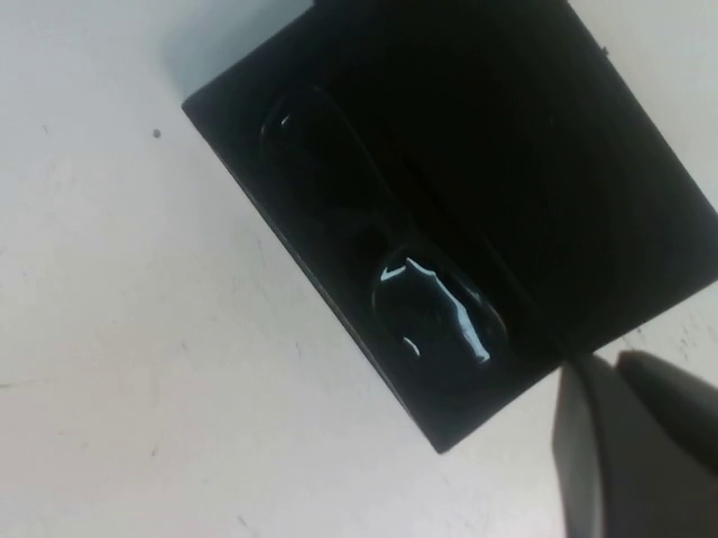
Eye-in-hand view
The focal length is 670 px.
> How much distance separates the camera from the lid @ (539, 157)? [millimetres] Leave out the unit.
246
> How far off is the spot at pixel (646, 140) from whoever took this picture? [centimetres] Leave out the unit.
24.1
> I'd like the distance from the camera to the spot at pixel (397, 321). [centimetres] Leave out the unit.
25.6
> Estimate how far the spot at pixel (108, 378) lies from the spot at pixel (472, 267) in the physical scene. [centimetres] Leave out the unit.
15.7
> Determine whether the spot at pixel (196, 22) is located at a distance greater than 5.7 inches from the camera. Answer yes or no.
yes
